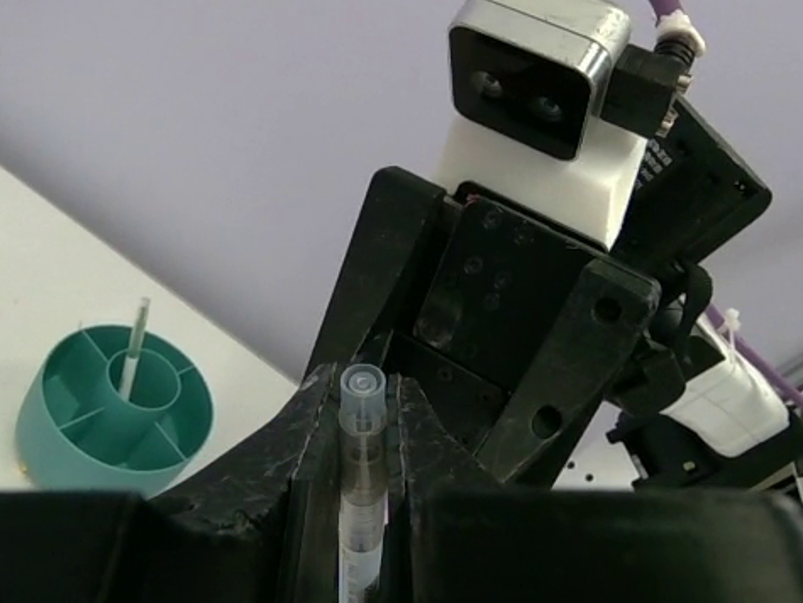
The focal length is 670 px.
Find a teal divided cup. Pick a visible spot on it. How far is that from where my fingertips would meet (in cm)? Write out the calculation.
Where the fingertips would meet: pixel (365, 387), depth: about 14.9 cm
Teal divided cup: pixel (85, 437), depth: about 55.4 cm
Ahead = object depth - fingertip depth = 55.4 - 14.9 = 40.5 cm
Right of the fingertips: about -25.1 cm
Down from the fingertips: about 8.8 cm
Distance = sqrt(ahead^2 + right^2 + down^2) = sqrt(40.5^2 + (-25.1)^2 + 8.8^2) = 48.5 cm
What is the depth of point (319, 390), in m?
0.13
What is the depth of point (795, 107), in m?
0.59
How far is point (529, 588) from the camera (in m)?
0.03
